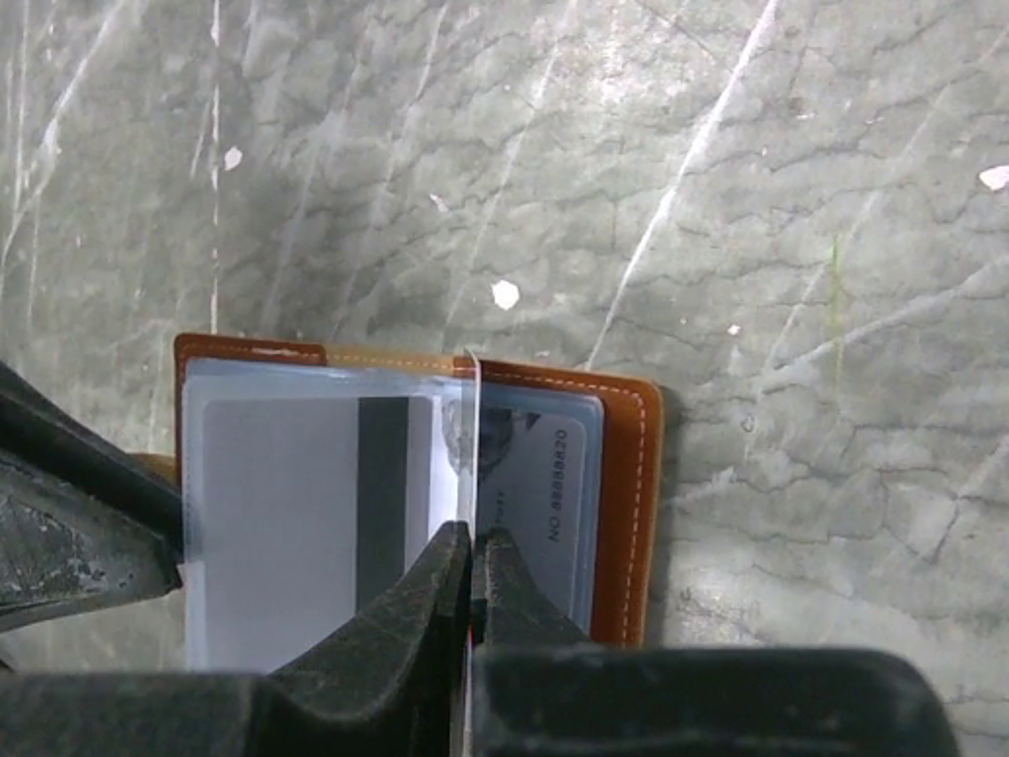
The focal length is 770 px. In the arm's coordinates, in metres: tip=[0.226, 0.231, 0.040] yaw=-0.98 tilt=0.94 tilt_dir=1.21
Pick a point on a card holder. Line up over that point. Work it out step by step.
Card holder: at (630, 400)
Where the gripper would land: (545, 517)
Offset right in the image ≈ 0.014 m
Offset up in the image ≈ 0.025 m
Image right, in the arm's axes = (cos(yaw), sin(yaw)) = (cos(-0.98), sin(-0.98)) = (0.557, -0.830)
Image up, in the arm's axes = (-sin(yaw), cos(yaw)) = (0.830, 0.557)
Move = offset right * image right + offset up * image up = 0.014 * (0.557, -0.830) + 0.025 * (0.830, 0.557) = (0.029, 0.002) m
New position = tip + move = (0.226, 0.231) + (0.029, 0.002) = (0.255, 0.233) m
Distance to move = sqrt(0.029^2 + 0.002^2) = 0.029 m
Lined up before the move (within 0.02 m)? 0.029 >= 0.02, so no
